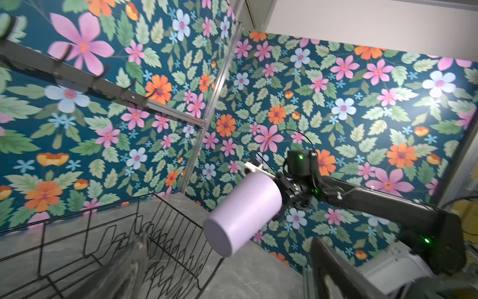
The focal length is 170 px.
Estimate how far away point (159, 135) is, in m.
0.733
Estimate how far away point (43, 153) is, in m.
0.425
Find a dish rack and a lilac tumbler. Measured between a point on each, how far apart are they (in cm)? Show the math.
Dish rack: pixel (50, 262), depth ≈ 38.0 cm
Lilac tumbler: pixel (251, 204), depth ≈ 25.8 cm
Difference in the image plane ≈ 47.1 cm
Depth difference = 38.0 − 25.8 = 12.2 cm
Total distance = √(difference in the image plane² + depth difference²) = √(47.1² + 12.2²) = 48.7 cm
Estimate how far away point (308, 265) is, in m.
0.752
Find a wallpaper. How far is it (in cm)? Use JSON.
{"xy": [382, 107], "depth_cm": 67.1}
